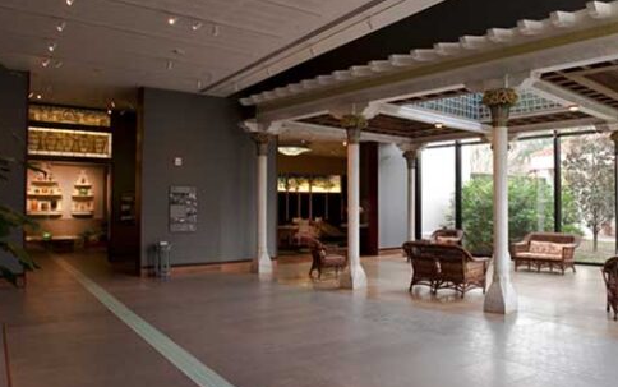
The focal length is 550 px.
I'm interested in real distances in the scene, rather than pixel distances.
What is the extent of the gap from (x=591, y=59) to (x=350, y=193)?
16.4 ft

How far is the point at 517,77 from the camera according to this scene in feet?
23.9

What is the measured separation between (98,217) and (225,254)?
8.91m

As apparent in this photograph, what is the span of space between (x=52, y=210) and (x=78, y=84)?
8481 mm

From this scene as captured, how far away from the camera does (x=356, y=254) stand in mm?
10199

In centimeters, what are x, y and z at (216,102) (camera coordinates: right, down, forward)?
(-211, -212, 1302)

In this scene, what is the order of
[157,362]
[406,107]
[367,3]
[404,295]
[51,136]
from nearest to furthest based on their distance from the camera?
[157,362] < [367,3] < [404,295] < [406,107] < [51,136]

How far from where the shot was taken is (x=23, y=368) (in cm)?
553

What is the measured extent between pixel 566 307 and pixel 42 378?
261 inches

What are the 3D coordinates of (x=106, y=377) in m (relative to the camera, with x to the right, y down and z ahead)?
(-1.73, 1.59, 5.17)

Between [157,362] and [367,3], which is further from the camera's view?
[367,3]

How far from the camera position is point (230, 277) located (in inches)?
465

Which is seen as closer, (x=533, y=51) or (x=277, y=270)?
(x=533, y=51)

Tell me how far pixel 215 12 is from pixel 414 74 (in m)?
3.28

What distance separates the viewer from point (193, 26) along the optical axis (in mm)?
7933

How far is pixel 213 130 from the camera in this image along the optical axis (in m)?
13.0

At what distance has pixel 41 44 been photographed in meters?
8.95

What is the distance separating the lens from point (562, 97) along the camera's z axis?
28.7ft

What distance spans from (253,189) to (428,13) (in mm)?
6501

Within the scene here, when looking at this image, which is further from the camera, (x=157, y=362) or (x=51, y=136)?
(x=51, y=136)

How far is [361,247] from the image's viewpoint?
17.0 metres

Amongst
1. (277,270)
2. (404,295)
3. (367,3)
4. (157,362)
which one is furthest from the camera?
(277,270)

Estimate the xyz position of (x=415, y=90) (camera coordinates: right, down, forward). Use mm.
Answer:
(1750, -1697, 8790)
